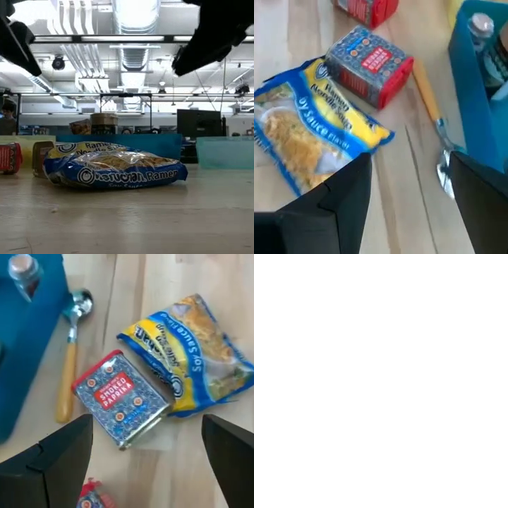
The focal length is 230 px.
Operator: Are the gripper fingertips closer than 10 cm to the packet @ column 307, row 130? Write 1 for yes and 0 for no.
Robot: 0
